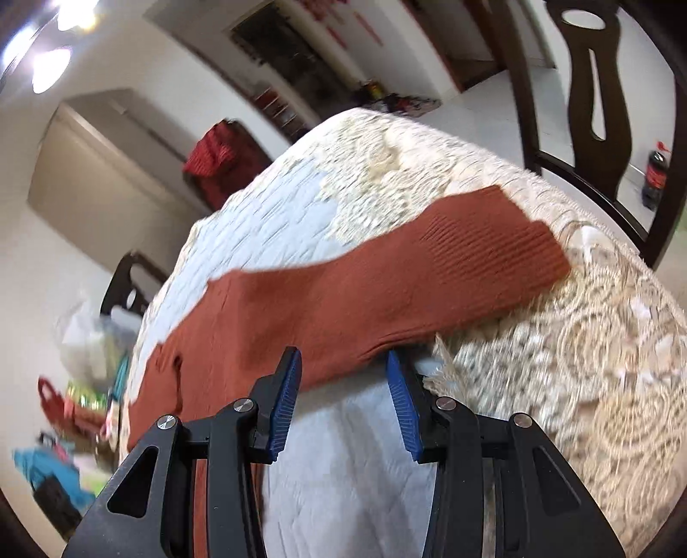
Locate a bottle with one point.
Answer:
(655, 172)

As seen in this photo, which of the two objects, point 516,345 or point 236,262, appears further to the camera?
point 236,262

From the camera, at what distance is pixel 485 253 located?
101mm

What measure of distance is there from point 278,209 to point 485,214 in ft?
0.838

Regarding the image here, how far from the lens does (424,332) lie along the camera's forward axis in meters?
0.107

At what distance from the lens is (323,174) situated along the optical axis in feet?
0.919

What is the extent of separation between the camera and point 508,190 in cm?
12.6

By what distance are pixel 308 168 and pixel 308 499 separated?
0.347 meters

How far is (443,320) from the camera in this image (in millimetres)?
104

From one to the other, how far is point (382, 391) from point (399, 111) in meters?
2.512

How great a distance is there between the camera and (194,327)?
0.285m

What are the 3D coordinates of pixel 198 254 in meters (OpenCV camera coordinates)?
(-0.282, -0.069, 0.467)

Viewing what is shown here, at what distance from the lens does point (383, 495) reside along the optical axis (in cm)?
9.0

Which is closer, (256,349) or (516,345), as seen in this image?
(516,345)

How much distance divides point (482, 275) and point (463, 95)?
2302 millimetres

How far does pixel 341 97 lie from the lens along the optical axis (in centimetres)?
291.3

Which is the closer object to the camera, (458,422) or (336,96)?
(458,422)

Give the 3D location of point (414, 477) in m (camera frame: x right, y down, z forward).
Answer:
(0.031, 0.079, 0.088)
